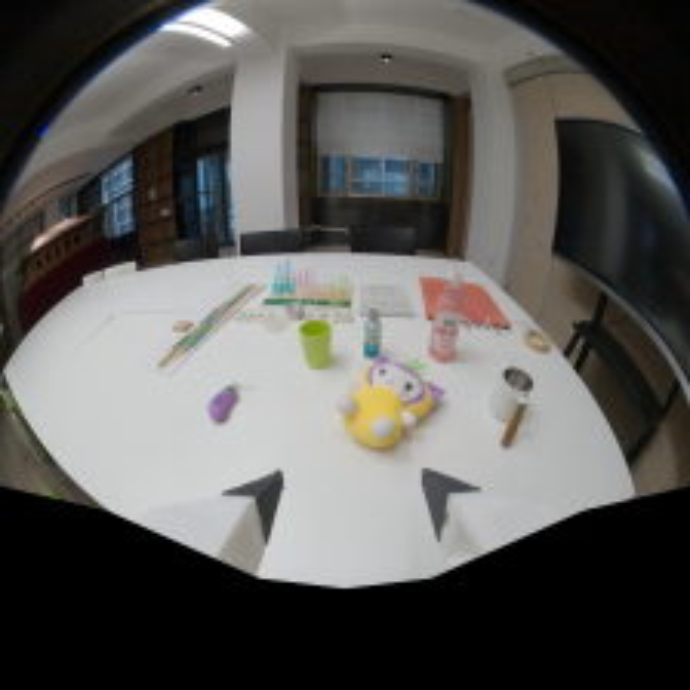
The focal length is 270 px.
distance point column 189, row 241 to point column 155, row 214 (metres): 3.4
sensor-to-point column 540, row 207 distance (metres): 1.8
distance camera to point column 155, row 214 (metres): 3.7
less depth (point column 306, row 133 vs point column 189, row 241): point column 189, row 241
